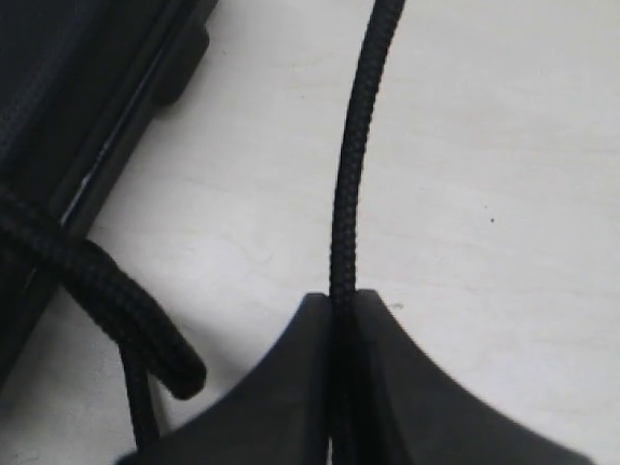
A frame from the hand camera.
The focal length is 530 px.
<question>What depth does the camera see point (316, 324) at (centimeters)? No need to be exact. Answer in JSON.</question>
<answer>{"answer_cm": 10}</answer>
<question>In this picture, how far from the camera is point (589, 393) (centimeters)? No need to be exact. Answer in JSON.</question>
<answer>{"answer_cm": 17}</answer>
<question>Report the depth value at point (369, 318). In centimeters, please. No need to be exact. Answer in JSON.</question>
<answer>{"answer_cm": 10}</answer>
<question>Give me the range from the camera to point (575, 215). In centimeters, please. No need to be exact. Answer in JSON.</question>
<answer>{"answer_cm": 18}</answer>
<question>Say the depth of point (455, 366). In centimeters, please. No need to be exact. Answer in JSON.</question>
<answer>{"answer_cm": 17}</answer>
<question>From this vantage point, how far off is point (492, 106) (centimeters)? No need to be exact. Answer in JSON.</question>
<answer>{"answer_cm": 19}</answer>
